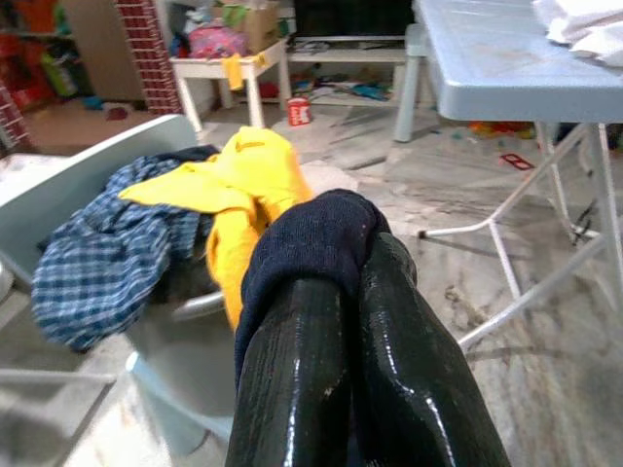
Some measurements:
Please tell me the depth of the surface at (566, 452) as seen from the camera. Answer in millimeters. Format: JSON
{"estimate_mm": 834}
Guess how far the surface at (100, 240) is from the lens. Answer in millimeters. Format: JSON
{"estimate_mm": 423}
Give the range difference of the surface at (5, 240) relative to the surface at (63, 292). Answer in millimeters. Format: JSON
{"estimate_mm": 118}
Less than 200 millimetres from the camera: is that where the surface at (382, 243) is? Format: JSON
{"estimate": true}
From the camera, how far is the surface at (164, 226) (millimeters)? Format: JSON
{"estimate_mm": 427}
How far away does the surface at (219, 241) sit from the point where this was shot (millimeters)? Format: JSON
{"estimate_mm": 413}
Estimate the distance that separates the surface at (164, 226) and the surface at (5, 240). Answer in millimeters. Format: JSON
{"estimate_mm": 249}
